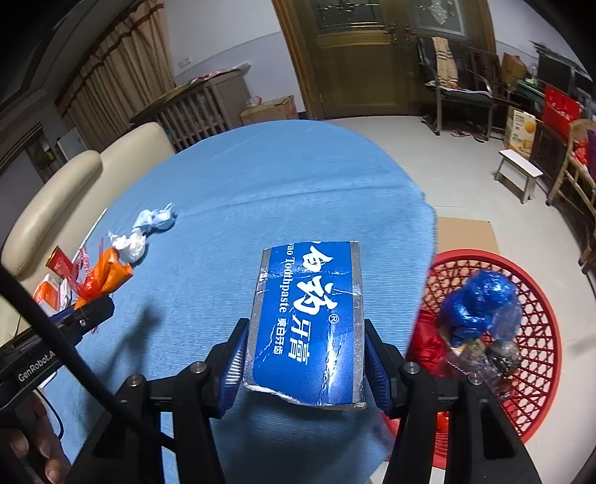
Question: I'd like to know the width of the blue wrapper near (305,352). Use centimeters. Answer in JSON.
Answer: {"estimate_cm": 5.1}

